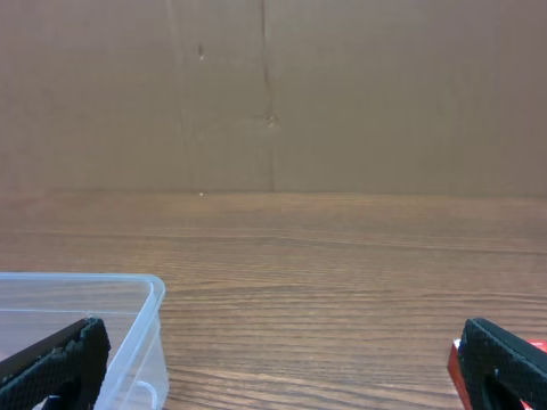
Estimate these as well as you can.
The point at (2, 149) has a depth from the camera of 68.6 cm.
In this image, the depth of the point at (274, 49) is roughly 54.4 cm.
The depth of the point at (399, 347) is 32.4 cm.
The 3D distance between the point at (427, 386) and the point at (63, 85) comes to 66.8 cm.
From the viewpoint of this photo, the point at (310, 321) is 35.9 cm away.
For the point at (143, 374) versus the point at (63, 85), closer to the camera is the point at (143, 374).
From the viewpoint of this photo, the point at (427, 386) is 28.7 cm away.
